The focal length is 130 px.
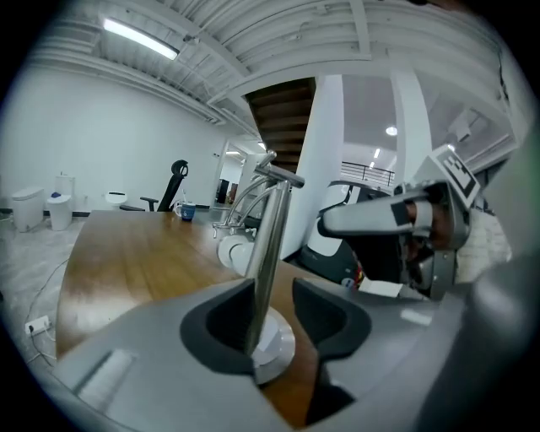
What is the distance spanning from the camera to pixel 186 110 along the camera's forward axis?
1.860m

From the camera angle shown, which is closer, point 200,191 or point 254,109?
point 254,109

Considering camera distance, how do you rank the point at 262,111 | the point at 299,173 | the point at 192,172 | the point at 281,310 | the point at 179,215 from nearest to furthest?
the point at 281,310, the point at 179,215, the point at 299,173, the point at 262,111, the point at 192,172

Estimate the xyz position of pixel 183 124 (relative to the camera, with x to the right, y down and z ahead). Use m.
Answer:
(-1.764, -1.854, 1.926)

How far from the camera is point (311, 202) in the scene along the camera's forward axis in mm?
1416

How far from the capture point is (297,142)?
2.157 metres

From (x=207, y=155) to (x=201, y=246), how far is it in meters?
2.965

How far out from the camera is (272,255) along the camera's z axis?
0.119 meters

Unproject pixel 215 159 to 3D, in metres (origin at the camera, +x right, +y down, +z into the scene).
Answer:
(-1.371, -1.417, 2.836)

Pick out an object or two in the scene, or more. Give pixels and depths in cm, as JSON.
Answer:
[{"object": "pole", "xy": [271, 245], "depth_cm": 11.9}]

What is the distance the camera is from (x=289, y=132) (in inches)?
81.18

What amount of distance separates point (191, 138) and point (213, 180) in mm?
1120

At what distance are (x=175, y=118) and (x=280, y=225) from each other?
3.131m

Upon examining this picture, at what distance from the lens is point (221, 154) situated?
2.918 m

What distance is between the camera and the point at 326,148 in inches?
53.57

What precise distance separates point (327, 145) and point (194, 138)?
261.6cm

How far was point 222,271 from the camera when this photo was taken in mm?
318

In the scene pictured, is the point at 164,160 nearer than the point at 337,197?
No
